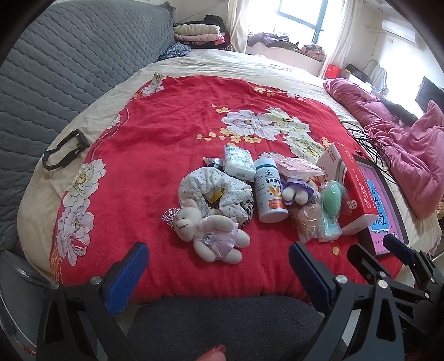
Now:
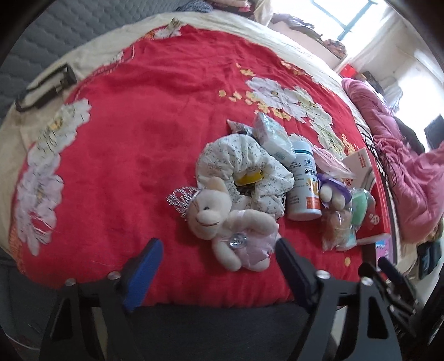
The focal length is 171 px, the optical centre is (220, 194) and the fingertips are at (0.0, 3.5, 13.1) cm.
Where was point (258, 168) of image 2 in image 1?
[218, 187]
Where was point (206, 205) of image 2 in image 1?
[183, 216]
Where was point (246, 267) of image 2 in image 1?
[222, 259]
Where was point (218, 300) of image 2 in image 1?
[208, 290]
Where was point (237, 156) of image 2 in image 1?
[202, 182]
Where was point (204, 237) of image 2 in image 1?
[186, 239]
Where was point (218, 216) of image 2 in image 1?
[189, 222]
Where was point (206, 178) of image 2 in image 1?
[183, 201]
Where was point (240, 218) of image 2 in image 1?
[205, 221]
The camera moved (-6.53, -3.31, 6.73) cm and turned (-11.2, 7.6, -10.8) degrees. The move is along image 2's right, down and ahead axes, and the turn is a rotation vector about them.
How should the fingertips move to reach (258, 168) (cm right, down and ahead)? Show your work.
Match in image 1: (218, 187)
Lens distortion: small
With the camera's turn undone = (218, 187) rotated by (11.2, -7.6, 10.8) degrees = (199, 150)
Disparity in x = 199 − 258 = -59 px
Pixels from centre = 199 − 220 = -21 px
Depth = (focal length × move right − pixels from centre × move ahead) ÷ disparity = (171 × (-6.53) − (-21) × 6.73) ÷ (-59) = (-1116.63 − (-141.33)) ÷ (-59) = -975.3 ÷ (-59) = 16.5 cm
Right of the camera = (x − centre x) × depth ÷ focal length = (258 − 220) × 16.5 ÷ 171 = 3.7 cm
Down from the camera = (y − centre y) × depth ÷ focal length = (168 − 194) × 16.5 ÷ 171 = -2.5 cm
From the fingertips = (right, down, depth) − fingertips = (3.7, -2.5, 16.5) − (0.0, 3.5, 13.1) = (3.7, -6.0, 3.4) cm
Between the fingers? no
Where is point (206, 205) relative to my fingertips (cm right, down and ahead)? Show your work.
Match in image 1: (183, 216)
Lens distortion: small
With the camera's turn undone = (183, 216) rotated by (11.2, -7.6, 10.8) degrees = (158, 173)
Disparity in x = 158 − 206 = -48 px
Pixels from centre = 158 − 220 = -62 px
Depth = (focal length × move right − pixels from centre × move ahead) ÷ disparity = (171 × (-6.53) − (-62) × 6.73) ÷ (-48) = (-1116.63 − (-417.26)) ÷ (-48) = -699.37 ÷ (-48) = 14.6 cm
Right of the camera = (x − centre x) × depth ÷ focal length = (206 − 220) × 14.6 ÷ 171 = -1.2 cm
Down from the camera = (y − centre y) × depth ÷ focal length = (205 − 194) × 14.6 ÷ 171 = 0.9 cm
From the fingertips = (right, down, depth) − fingertips = (-1.2, 0.9, 14.6) − (0.0, 3.5, 13.1) = (-1.2, -2.6, 1.5) cm
Between the fingers? no
